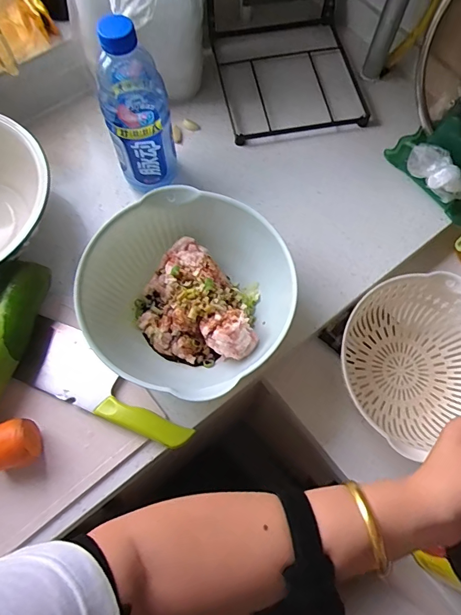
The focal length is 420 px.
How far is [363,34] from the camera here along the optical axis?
2.490 feet

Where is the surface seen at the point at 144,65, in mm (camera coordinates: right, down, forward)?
(-108, -305, 531)

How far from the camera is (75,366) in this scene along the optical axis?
1.801ft

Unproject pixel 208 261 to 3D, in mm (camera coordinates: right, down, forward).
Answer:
(-29, -61, 559)

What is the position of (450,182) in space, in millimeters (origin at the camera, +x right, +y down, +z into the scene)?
(315, -179, 603)

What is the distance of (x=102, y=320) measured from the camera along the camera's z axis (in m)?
0.515

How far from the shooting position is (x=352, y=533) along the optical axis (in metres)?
0.293

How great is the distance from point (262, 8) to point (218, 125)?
26.9cm

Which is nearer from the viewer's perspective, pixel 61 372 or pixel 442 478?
pixel 442 478

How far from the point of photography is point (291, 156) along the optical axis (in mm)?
685

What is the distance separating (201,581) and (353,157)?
0.632 metres

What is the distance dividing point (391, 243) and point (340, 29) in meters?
0.455

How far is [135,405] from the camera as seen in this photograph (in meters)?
0.538

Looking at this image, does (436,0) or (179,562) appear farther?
(436,0)

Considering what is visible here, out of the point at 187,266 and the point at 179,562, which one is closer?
the point at 179,562

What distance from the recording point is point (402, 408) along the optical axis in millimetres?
594

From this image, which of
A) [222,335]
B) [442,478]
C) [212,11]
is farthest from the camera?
[212,11]

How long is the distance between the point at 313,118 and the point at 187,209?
0.319 m

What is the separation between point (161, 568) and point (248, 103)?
2.230 ft

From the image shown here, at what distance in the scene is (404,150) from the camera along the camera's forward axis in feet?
2.275

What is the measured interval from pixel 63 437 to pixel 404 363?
18.68 inches

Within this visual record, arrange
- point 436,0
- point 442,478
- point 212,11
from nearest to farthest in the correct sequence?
point 442,478, point 436,0, point 212,11

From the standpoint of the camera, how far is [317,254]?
621 millimetres
